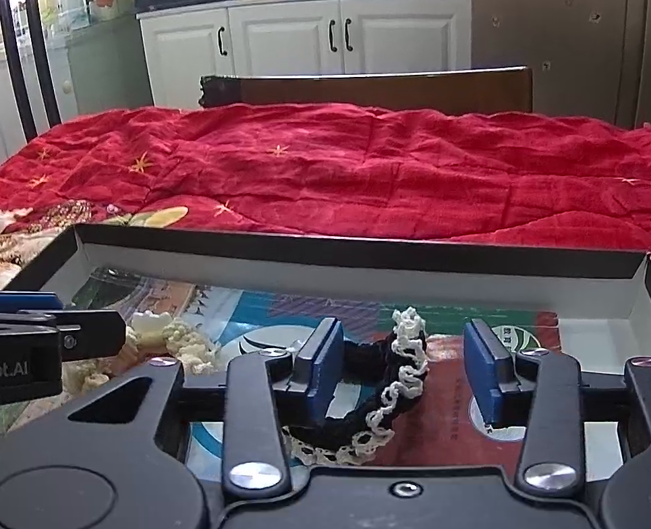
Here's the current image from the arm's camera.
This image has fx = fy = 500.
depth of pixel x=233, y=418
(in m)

0.076 metres.

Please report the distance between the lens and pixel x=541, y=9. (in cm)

102.0 centimetres.

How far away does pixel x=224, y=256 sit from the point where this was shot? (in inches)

10.2 inches.

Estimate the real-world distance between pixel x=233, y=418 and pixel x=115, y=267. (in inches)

9.4 inches.

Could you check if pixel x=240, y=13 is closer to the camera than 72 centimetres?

No.

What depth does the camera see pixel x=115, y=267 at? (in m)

0.286 metres.

